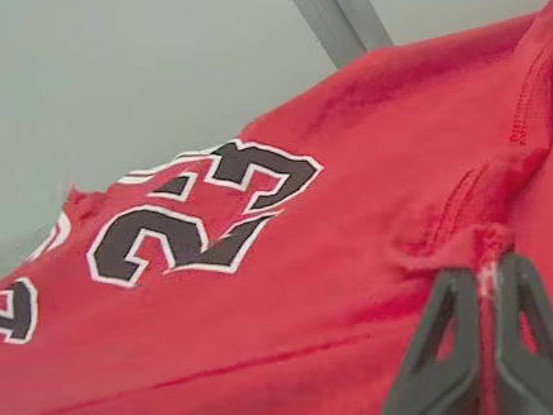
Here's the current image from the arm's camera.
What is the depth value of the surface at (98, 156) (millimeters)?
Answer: about 951 mm
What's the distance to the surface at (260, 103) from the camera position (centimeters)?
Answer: about 79.1 cm
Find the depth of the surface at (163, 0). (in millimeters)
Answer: about 751 mm
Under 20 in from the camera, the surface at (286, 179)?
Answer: yes
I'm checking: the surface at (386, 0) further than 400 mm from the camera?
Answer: yes
